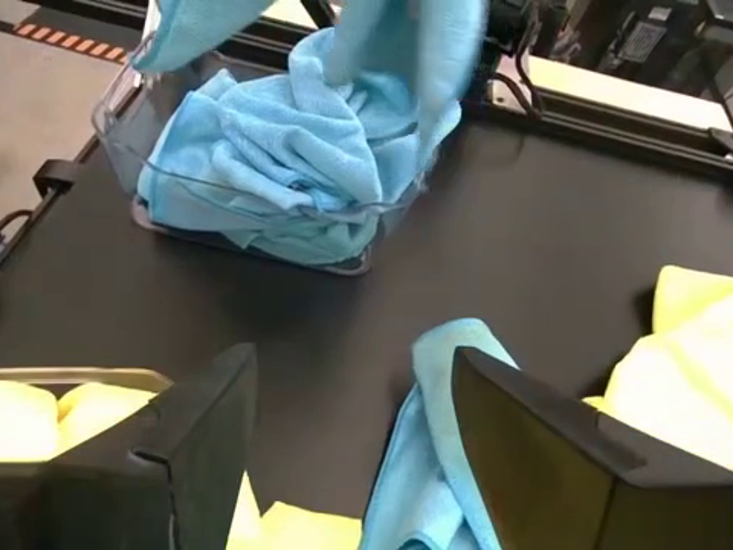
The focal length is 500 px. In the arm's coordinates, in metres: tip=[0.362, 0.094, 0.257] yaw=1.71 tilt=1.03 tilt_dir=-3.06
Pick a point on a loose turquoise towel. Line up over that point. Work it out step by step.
Loose turquoise towel: at (432, 445)
Where the gripper would land: below the image
Gap right in the image ~ 0.092 m
Gap up in the image ~ 0.066 m
Image right, in the arm's axes = (cos(yaw), sin(yaw)) = (cos(1.71), sin(1.71)) = (-0.139, 0.990)
Image up, in the arm's axes = (-sin(yaw), cos(yaw)) = (-0.990, -0.139)
Move = gap right * image right + gap up * image up = 0.092 * (-0.139, 0.990) + 0.066 * (-0.990, -0.139) = (-0.078, 0.082) m
New position = tip + move = (0.362, 0.094) + (-0.078, 0.082) = (0.284, 0.176) m
Length of the move = sqrt((-0.078)**2 + 0.082**2) = 0.113 m
Lined up before moving (within 0.02 m)? 0.113 >= 0.02, so no
